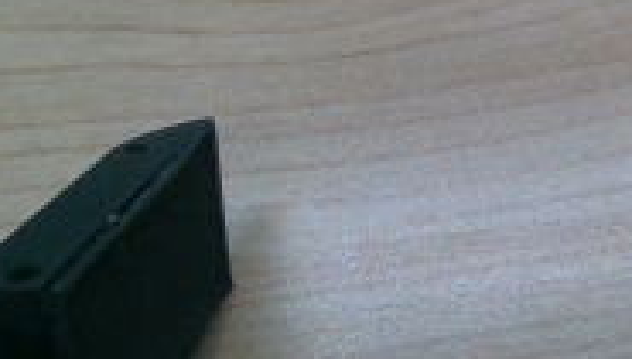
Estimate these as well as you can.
| lens-to-point <97, 275> distance | 6.8 cm |
| point <606, 261> to point <363, 117> dist | 4.1 cm |
| point <363, 117> distance from viewpoint | 11.3 cm |
| point <261, 1> → point <97, 275> length | 6.8 cm |
| est. distance point <503, 288> to point <319, 193> | 3.0 cm |
| point <606, 261> compared to point <261, 1>, nearer | Point <606, 261> |
